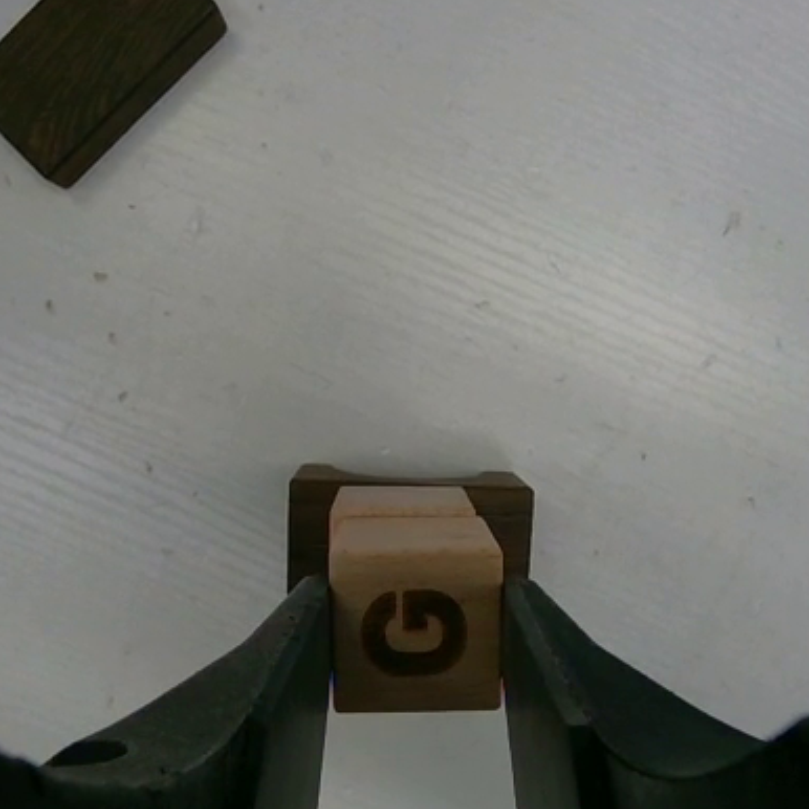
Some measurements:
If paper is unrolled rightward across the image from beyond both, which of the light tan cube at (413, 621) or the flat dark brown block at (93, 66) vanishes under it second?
The light tan cube
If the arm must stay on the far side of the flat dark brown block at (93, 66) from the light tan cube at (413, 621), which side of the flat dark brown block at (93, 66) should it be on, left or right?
Left
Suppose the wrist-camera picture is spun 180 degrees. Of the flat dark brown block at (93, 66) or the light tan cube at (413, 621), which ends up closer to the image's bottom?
The flat dark brown block
